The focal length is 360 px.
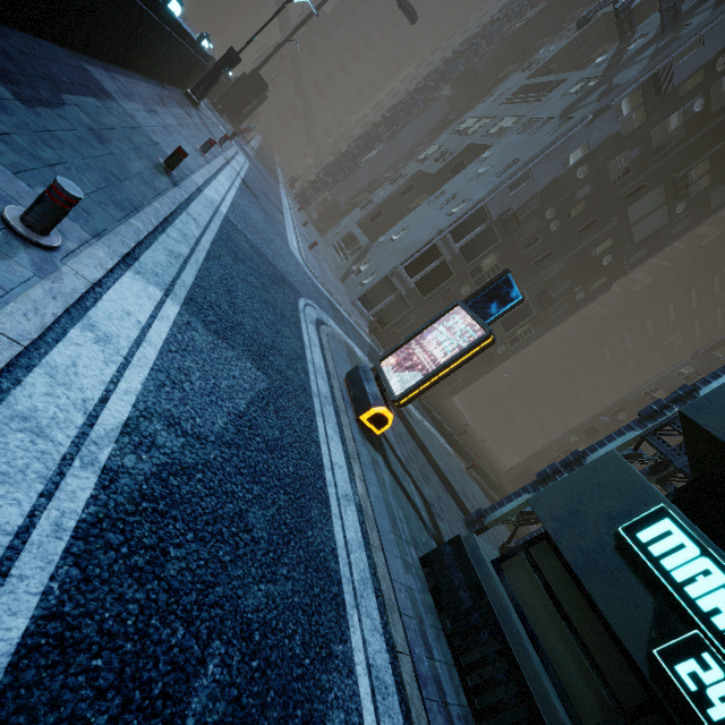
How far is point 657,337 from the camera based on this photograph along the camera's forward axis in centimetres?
4931

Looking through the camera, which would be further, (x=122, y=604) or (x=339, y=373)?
(x=339, y=373)

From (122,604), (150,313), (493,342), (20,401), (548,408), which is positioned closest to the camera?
(122,604)

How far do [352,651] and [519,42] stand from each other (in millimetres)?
40117

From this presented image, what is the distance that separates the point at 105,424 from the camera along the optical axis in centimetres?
282

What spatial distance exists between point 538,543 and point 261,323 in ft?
19.4

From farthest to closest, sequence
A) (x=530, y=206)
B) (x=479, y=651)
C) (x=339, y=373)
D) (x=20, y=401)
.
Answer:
(x=530, y=206), (x=339, y=373), (x=479, y=651), (x=20, y=401)

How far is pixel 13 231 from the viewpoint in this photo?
128 inches

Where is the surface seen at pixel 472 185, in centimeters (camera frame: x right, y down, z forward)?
(602, -966, 1975)

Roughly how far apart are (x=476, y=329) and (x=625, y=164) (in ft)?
57.4

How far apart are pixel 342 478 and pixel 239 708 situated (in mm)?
3386

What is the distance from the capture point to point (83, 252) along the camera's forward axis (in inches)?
151

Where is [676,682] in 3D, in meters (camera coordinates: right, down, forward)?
(3.16, 3.21, 3.64)

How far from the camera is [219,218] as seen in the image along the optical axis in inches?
353

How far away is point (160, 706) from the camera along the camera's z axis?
202cm

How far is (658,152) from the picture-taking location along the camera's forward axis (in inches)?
819

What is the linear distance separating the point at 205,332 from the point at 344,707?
4.31 metres

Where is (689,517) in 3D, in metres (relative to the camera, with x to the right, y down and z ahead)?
(4.91, 2.32, 5.45)

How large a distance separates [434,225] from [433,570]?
1756 centimetres

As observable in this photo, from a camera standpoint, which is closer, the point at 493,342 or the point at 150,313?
the point at 150,313

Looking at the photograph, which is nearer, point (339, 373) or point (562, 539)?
point (562, 539)

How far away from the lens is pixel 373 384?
8.43 metres

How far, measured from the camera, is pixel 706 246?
44.3 metres
